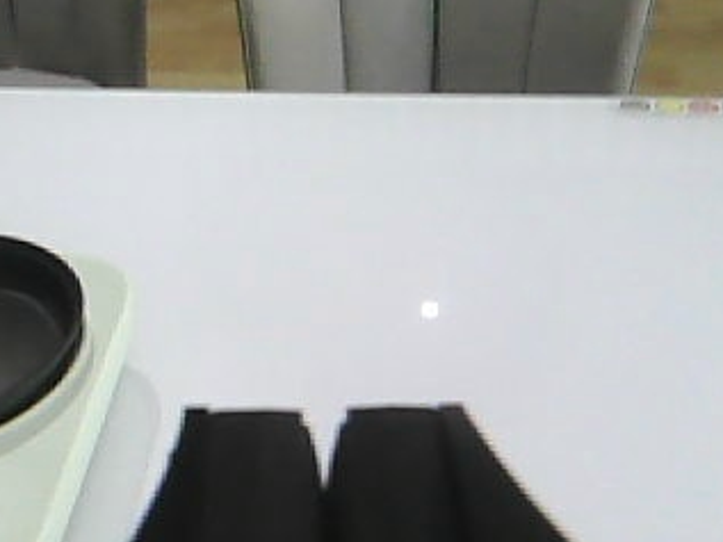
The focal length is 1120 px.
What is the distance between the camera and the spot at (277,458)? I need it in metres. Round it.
It's 0.10 metres away.
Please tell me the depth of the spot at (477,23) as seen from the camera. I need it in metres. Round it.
The spot at (477,23) sits about 1.37 metres away.
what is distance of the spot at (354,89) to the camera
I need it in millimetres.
That's 1388 millimetres.
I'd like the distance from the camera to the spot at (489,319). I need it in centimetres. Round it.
Approximately 71 centimetres.
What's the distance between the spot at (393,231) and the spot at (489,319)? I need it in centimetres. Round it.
Roughly 12 centimetres.
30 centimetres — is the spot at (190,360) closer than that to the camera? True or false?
false
